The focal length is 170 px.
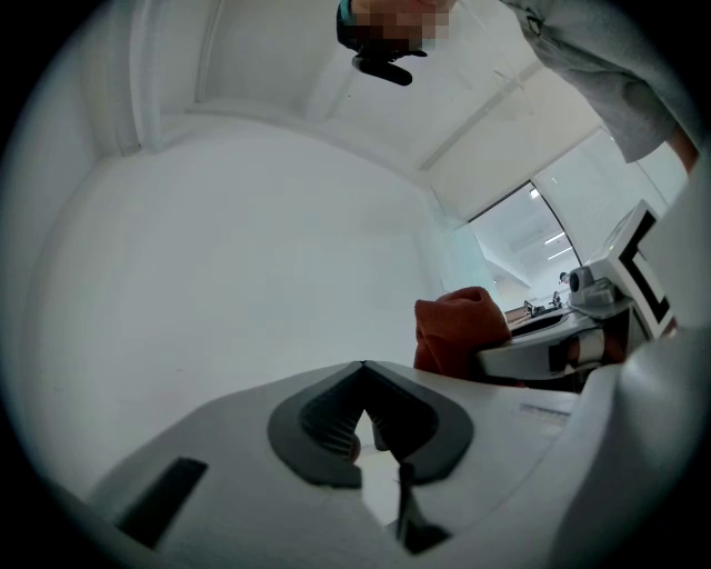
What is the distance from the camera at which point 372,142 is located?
1.273 metres

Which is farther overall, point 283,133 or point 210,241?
point 283,133

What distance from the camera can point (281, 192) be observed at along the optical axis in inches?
26.13

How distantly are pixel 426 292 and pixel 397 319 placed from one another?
27.9cm

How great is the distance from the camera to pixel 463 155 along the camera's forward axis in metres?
1.324

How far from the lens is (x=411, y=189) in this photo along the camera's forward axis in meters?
1.270

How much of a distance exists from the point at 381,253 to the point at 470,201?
1807 mm

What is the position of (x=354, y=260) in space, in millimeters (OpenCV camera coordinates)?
(-13, -100, 729)

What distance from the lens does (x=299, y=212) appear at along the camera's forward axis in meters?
0.674

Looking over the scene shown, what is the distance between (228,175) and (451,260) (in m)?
1.457

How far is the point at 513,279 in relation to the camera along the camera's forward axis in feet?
9.089

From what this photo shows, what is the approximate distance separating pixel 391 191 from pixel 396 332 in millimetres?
957

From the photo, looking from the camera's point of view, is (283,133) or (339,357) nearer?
(339,357)

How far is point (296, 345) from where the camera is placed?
0.506 metres

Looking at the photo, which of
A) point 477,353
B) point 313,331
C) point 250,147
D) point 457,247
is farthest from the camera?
point 457,247

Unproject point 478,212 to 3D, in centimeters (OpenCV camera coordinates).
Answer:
(156.1, -91.8, 180.8)

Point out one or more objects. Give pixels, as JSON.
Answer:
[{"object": "cloth", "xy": [456, 328]}]

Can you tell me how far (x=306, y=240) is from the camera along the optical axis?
0.647 meters
